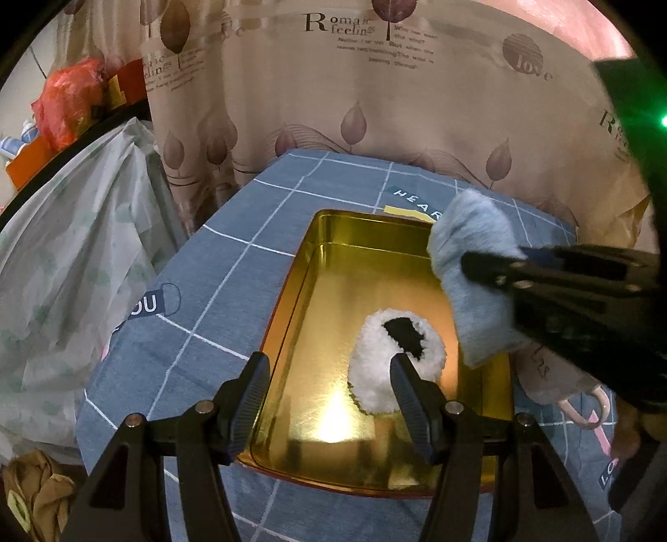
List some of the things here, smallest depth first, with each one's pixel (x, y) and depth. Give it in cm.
1. white fluffy ball: [374, 350]; 15.9 cm
2. gold rectangular tray: [347, 267]; 26.6 cm

